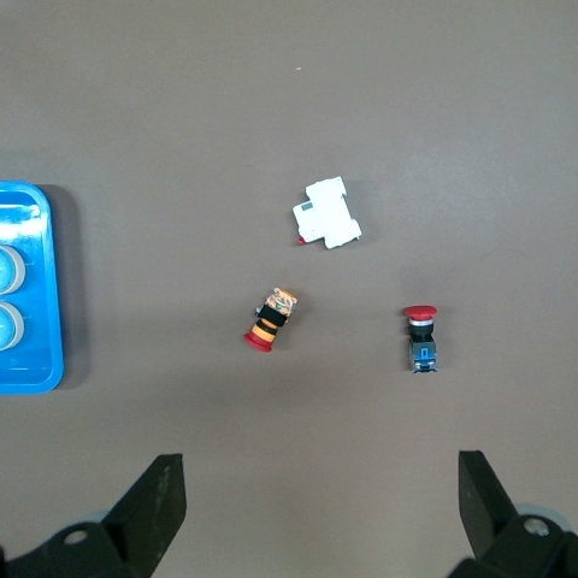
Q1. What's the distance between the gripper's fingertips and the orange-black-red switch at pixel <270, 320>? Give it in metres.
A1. About 0.415 m

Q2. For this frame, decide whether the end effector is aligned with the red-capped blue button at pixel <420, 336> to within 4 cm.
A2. No

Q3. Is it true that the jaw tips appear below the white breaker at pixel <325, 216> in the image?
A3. Yes

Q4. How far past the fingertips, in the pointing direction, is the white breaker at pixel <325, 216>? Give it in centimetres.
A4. About 39.8 cm

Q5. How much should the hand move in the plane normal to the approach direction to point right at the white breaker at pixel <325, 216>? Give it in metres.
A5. Left by 0.016 m; up by 0.102 m

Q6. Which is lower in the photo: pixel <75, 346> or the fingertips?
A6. The fingertips

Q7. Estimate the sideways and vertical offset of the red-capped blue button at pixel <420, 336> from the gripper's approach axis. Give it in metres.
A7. Right by 0.098 m; down by 0.042 m

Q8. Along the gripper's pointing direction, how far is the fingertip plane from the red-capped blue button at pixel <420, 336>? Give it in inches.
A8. About 15.7 in

